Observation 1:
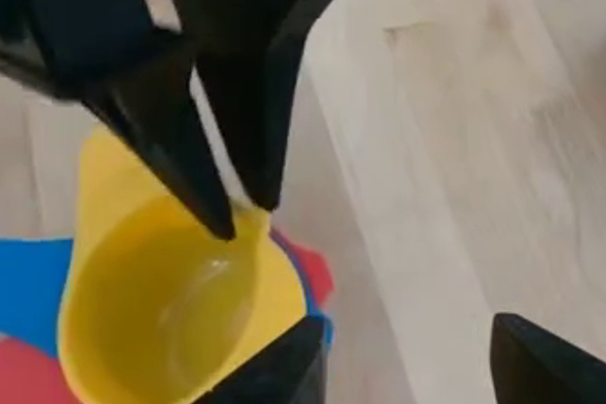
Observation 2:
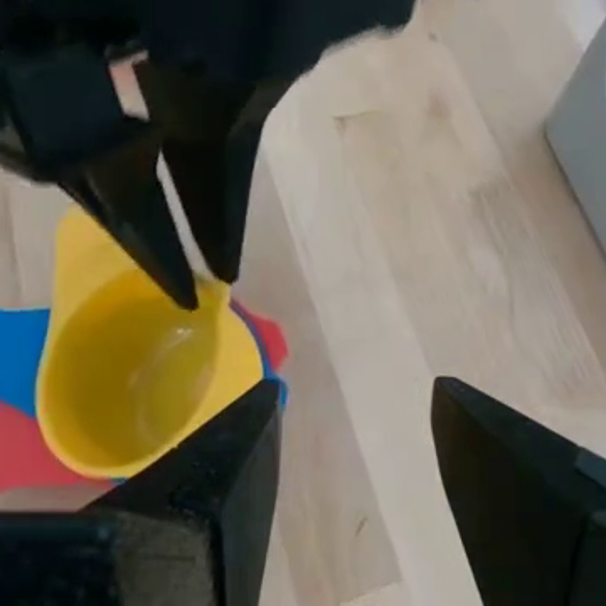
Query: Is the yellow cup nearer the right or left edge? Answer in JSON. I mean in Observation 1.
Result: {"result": "left"}
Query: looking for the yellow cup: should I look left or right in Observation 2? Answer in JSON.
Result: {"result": "left"}
